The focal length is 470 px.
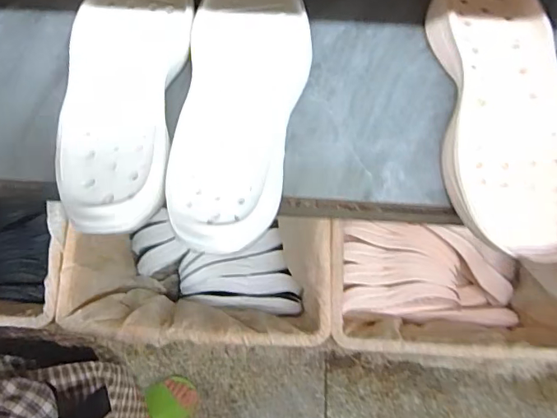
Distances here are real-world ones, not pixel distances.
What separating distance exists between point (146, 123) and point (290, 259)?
0.752 meters

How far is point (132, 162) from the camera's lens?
368 mm

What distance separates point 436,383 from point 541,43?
1063 millimetres

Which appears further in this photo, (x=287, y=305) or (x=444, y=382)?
(x=444, y=382)

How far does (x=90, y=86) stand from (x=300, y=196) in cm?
20.6

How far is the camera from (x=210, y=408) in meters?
1.211

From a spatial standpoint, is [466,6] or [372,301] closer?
[466,6]

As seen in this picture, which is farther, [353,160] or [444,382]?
[444,382]

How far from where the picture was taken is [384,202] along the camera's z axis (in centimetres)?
39.9

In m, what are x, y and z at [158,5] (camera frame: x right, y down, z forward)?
(-0.116, -0.196, 0.439)

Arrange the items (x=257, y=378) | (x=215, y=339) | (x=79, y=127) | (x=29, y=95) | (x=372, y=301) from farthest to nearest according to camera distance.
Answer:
(x=257, y=378) → (x=372, y=301) → (x=215, y=339) → (x=29, y=95) → (x=79, y=127)

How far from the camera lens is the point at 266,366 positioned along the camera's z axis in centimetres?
125.0

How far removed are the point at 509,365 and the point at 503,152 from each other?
611 mm

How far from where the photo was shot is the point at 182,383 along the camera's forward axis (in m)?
1.223

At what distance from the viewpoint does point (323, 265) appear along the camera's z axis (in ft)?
2.666

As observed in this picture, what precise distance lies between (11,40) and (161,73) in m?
0.170

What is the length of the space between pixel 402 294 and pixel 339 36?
0.674 meters

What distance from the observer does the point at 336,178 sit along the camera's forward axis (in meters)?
0.404

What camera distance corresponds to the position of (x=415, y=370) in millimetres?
1298

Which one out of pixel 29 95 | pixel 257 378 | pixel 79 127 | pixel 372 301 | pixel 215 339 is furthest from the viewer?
pixel 257 378

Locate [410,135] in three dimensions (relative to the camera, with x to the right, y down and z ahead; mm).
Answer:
(115, -65, 422)

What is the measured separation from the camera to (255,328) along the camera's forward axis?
2.651 feet

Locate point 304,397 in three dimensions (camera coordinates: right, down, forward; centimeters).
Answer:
(6.4, 48.5, 124.6)
